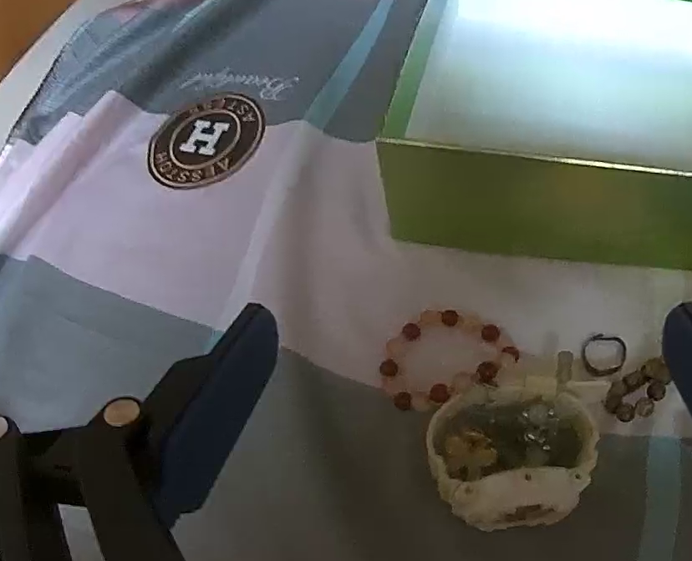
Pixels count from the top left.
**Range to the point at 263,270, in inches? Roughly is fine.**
10in

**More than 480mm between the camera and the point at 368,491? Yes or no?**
no

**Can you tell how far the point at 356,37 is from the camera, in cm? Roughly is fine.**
34cm

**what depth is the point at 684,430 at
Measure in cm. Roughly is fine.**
18cm

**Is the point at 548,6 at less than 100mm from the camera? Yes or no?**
no

